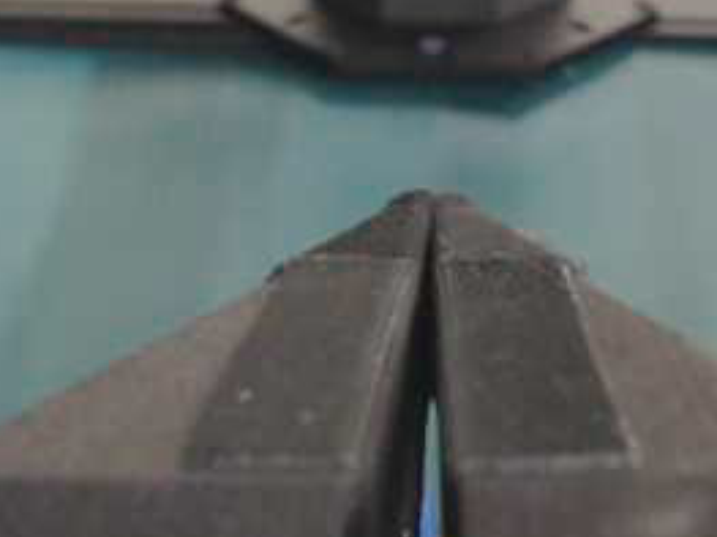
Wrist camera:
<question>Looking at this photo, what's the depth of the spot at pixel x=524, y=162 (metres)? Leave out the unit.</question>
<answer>0.634</answer>
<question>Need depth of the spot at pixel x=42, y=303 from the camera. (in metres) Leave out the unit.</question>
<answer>0.564</answer>
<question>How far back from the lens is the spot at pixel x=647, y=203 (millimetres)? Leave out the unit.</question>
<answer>608</answer>
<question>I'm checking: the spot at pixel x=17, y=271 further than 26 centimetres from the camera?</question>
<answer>Yes.</answer>
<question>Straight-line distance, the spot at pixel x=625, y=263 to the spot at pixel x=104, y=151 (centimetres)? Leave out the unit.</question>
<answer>20.2</answer>
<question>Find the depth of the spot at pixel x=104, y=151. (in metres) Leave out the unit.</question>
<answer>0.650</answer>
